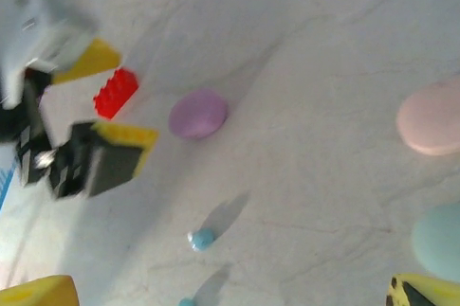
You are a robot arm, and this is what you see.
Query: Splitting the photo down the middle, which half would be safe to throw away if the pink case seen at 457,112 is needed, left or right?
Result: left
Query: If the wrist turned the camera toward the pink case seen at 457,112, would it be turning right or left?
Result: right
